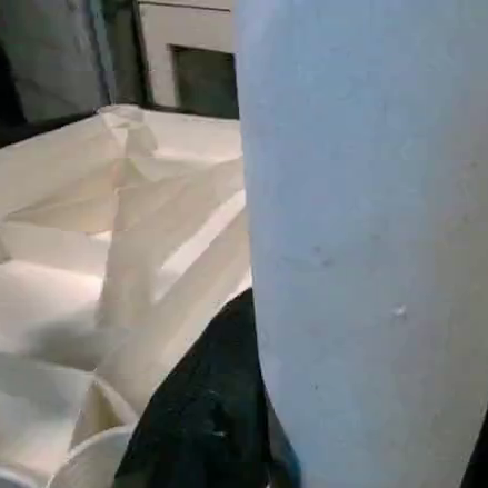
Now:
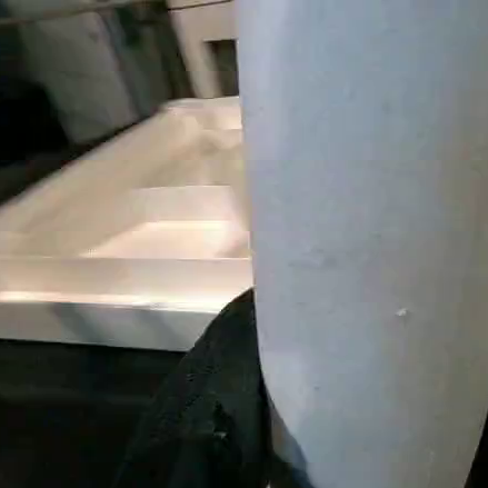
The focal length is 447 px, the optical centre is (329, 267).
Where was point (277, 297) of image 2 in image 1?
moved
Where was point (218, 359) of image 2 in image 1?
on the gripper
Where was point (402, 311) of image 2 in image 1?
moved
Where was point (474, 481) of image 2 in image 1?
on the gripper
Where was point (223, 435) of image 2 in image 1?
on the gripper
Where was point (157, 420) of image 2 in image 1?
on the gripper
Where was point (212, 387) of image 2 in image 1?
on the gripper
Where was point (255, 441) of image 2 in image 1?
on the gripper
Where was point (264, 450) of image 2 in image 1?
on the gripper
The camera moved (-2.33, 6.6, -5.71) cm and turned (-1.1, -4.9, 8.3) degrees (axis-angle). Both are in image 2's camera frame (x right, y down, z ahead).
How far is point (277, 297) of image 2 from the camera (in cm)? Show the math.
Same point in image 1: it moved, so can't triangulate
Depth by eye ≈ 6.6 cm
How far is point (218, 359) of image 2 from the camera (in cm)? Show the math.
Same point in image 1: it moves with the camera, so can't triangulate
Depth by eye ≈ 7.4 cm
